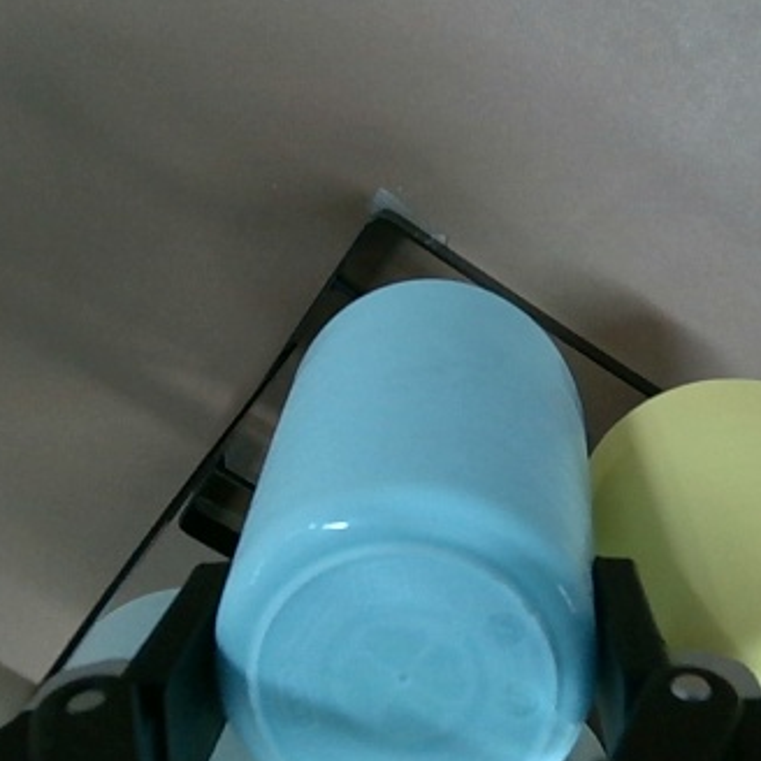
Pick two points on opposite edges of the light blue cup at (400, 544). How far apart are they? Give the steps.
True span ≈ 5.4 cm
Edges: (240, 544), (590, 544)
Apparent span = 590 − 240 = 350 px
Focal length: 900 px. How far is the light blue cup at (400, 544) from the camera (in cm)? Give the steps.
Distance = focal length × true span ÷ apparent span = 900 × 5.4 ÷ 350 = 13.9 cm
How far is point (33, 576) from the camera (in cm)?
32.5
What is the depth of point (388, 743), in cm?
12.9
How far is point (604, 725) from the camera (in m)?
0.134
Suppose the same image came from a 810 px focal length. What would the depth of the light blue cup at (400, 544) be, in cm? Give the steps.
Distance = focal length × true span ÷ apparent span = 810 × 5.4 ÷ 350 = 12.5 cm
